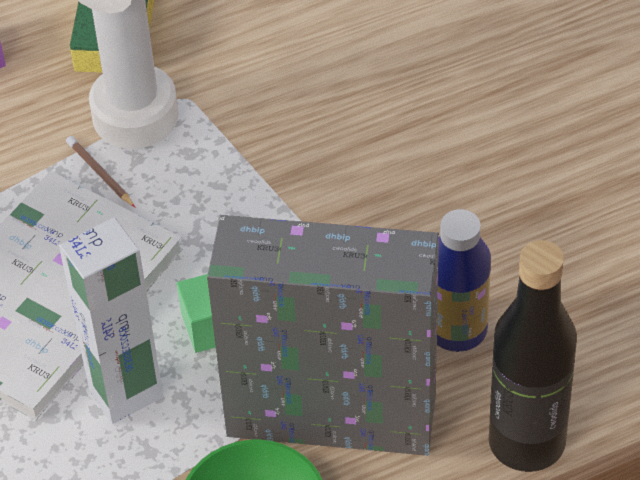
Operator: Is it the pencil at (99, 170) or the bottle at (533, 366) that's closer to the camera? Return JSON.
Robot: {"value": "bottle"}
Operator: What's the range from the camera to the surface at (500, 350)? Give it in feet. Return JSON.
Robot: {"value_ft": 5}
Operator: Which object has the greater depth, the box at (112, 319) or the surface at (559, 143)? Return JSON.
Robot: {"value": "surface at (559, 143)"}
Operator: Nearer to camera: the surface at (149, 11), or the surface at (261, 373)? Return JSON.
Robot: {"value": "surface at (261, 373)"}
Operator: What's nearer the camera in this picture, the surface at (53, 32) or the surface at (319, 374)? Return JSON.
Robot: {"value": "surface at (319, 374)"}
